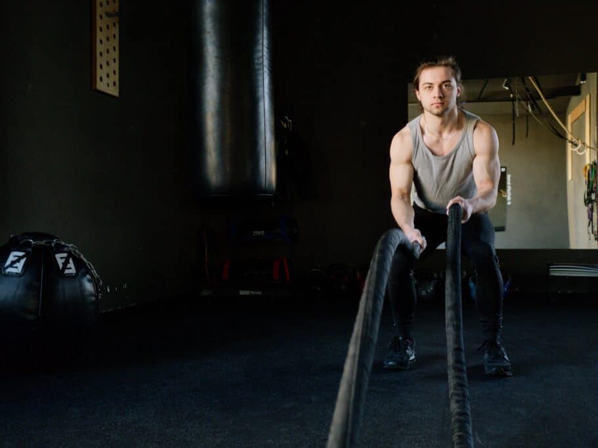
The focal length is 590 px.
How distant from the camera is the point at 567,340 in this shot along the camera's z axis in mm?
2818

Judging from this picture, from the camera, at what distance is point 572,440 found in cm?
151

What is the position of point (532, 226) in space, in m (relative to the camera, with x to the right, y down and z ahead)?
(1.98, 0.02, 5.02)

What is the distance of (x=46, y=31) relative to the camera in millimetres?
3206

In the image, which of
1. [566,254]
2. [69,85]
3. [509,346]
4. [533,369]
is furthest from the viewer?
[566,254]

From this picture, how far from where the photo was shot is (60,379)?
2.14 metres

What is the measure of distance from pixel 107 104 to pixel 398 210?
2.35m

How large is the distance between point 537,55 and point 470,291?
1909 millimetres

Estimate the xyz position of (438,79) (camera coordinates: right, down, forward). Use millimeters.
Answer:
(474, -491, 2011)

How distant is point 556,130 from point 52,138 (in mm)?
3880

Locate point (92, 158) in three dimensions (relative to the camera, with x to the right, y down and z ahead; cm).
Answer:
(-124, -39, 357)

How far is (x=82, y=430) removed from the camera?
162 centimetres

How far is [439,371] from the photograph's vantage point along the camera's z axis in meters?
2.24

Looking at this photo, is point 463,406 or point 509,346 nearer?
point 463,406

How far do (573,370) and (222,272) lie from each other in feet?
9.37

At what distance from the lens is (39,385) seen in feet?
6.77

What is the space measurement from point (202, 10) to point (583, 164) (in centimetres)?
321

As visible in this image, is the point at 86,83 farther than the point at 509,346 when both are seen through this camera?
Yes

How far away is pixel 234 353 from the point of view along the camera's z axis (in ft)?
8.47

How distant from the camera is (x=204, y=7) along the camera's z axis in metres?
3.43

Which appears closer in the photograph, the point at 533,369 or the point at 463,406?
the point at 463,406

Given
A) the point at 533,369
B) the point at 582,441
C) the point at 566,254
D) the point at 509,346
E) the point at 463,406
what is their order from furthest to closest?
the point at 566,254 > the point at 509,346 > the point at 533,369 > the point at 582,441 > the point at 463,406

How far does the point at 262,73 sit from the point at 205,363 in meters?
1.86
